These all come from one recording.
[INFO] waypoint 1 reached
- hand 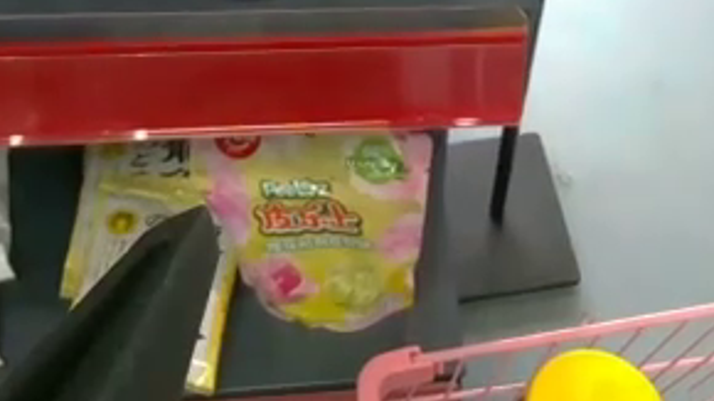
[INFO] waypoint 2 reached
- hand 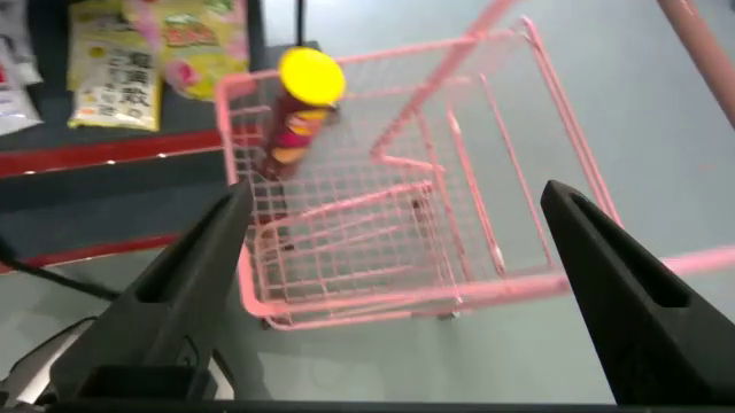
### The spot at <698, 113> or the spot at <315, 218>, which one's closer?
the spot at <315, 218>

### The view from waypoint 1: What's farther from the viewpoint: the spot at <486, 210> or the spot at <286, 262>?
the spot at <486, 210>

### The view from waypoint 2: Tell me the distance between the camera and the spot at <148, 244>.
about 1000 millimeters

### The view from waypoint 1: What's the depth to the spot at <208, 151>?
about 577 millimeters

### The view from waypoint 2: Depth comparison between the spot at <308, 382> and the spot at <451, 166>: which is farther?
the spot at <451, 166>

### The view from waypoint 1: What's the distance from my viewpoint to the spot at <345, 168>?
about 554 millimeters

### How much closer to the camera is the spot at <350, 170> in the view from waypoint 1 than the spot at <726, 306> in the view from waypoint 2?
802 millimeters

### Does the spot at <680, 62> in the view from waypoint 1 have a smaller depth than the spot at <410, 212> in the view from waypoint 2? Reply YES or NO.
NO

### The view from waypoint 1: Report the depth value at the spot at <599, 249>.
about 1311 millimeters

